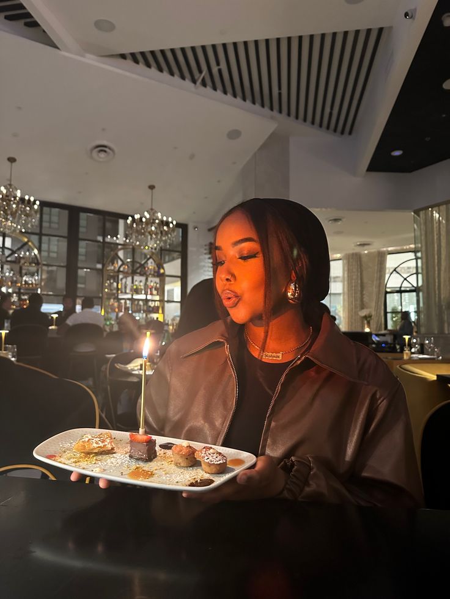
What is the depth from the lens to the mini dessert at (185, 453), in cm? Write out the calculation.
Opposite edges: (171, 450), (196, 450)
Actual size parallel to the image plane ~ 4.0 cm
Size in pixels = 196 - 171 = 25 px
Focal length ~ 420 px
Distance = focal length * actual size / size in pixels = 420 * 4.0 / 25 = 67.2 cm
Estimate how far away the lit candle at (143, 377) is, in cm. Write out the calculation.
Opposite edges: (147, 332), (141, 435)
Actual size parallel to the image plane ~ 17.8 cm
Size in pixels = sqrt((147 - 141)**2 + (435 - 332)**2) = 103 px
Distance = focal length * actual size / size in pixels = 420 * 17.8 / 103 = 72.6 cm
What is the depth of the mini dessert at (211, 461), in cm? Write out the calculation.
Opposite edges: (196, 458), (227, 458)
Actual size parallel to the image plane ~ 4.7 cm
Size in pixels = 227 - 196 = 31 px
Distance = focal length * actual size / size in pixels = 420 * 4.7 / 31 = 63.7 cm
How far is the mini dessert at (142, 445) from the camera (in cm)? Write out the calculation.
Opposite edges: (144, 434), (144, 461)
Actual size parallel to the image plane ~ 4.6 cm
Size in pixels = 461 - 434 = 27 px
Distance = focal length * actual size / size in pixels = 420 * 4.6 / 27 = 71.6 cm
